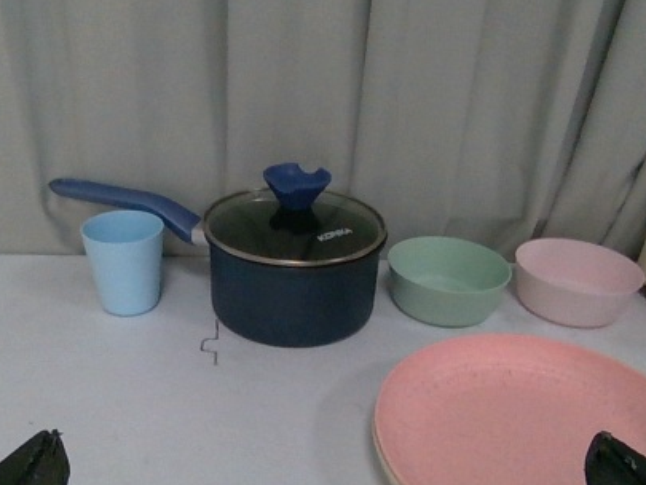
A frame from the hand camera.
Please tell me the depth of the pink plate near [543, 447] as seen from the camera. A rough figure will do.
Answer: Somewhere near 46 cm.
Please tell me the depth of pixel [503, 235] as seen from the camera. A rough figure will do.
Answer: Somewhere near 72 cm.
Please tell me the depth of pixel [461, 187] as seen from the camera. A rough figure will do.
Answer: Somewhere near 68 cm.
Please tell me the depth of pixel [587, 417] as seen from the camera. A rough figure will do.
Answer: Somewhere near 50 cm.
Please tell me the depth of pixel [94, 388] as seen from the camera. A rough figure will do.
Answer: Somewhere near 49 cm.
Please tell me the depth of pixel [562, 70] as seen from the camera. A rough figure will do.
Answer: Somewhere near 62 cm.
